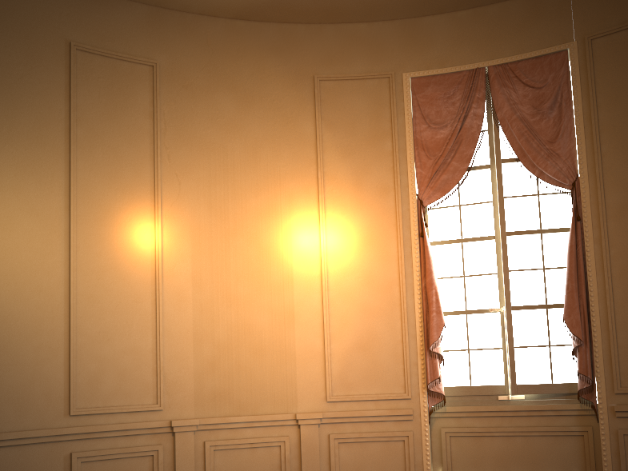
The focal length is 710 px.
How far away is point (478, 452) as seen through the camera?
5.78 metres

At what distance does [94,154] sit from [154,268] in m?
0.97

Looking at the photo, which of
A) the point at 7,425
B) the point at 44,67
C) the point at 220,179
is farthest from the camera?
the point at 220,179

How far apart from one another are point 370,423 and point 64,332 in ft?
8.24

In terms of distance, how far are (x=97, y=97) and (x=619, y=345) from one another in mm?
4411

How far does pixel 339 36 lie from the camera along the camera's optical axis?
6.40 meters

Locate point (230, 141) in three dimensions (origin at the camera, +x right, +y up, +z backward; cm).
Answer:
(-71, 78, -606)

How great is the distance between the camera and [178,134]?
19.4ft

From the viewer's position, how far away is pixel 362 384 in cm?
581

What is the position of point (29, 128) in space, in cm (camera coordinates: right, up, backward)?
(-206, 77, -522)

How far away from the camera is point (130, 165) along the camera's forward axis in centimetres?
566

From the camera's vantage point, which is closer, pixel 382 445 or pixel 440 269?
pixel 382 445

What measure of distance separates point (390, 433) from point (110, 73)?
12.0 feet

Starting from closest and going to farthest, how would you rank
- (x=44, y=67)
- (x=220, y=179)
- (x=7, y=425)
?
1. (x=7, y=425)
2. (x=44, y=67)
3. (x=220, y=179)

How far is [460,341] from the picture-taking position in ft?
19.6

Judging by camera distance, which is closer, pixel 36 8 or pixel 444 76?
pixel 36 8

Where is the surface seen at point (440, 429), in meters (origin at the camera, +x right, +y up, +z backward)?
(1.08, -1.65, -5.91)

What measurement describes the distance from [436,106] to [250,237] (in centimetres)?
194

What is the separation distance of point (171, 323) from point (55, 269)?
3.17 feet

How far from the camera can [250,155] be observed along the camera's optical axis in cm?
608

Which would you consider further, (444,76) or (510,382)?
(444,76)

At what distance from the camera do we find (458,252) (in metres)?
6.13

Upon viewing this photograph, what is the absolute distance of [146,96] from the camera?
5.85 meters
